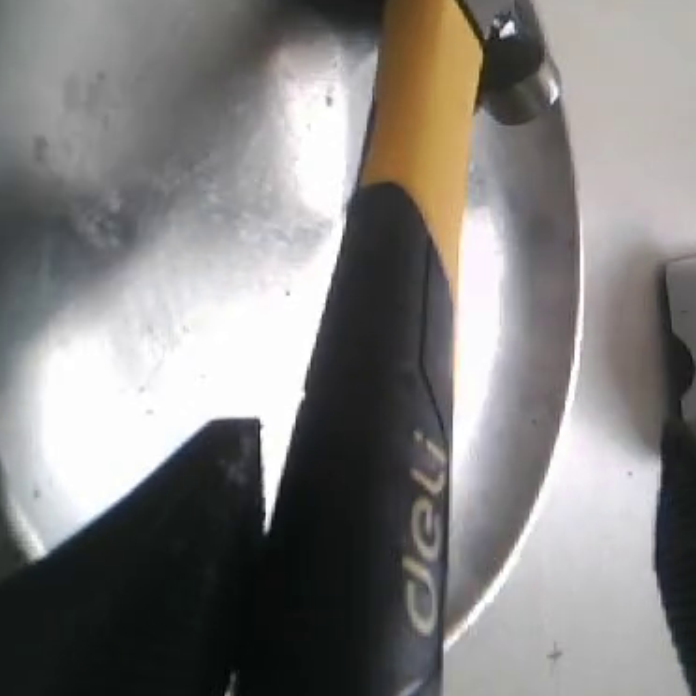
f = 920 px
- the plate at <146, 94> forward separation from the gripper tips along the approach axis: 6.5 cm
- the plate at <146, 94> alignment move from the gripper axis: 5.9 cm left and 3.8 cm up
